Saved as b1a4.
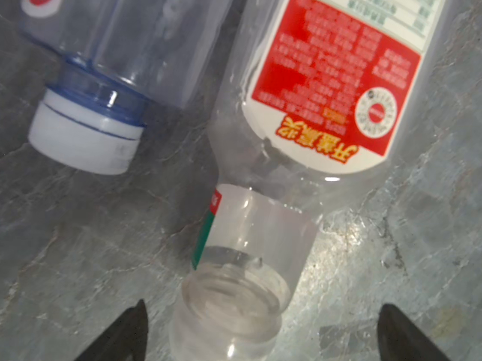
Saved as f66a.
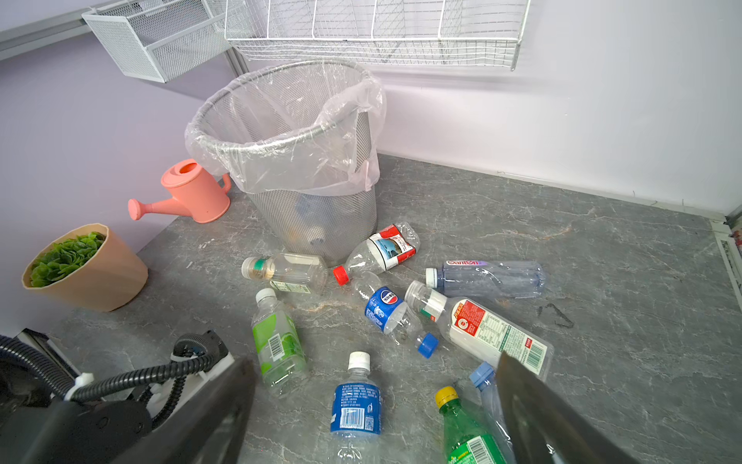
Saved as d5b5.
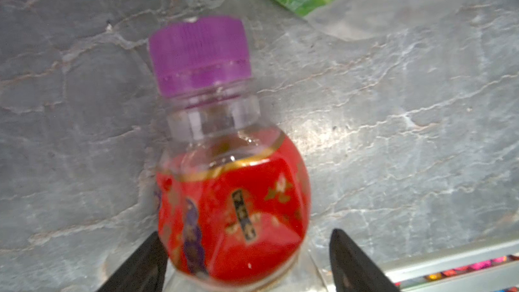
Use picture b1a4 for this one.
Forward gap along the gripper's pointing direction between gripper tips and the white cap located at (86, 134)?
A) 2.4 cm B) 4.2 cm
A
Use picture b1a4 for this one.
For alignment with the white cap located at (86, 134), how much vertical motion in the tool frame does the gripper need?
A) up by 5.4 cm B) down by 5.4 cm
A
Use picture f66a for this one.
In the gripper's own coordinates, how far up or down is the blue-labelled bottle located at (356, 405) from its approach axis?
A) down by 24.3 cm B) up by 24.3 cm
A
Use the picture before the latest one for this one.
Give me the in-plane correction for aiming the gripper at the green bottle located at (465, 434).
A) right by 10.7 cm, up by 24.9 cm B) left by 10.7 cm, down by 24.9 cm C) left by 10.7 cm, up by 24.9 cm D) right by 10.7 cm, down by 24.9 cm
D
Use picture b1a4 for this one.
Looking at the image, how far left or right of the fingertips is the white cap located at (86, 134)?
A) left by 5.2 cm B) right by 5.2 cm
A
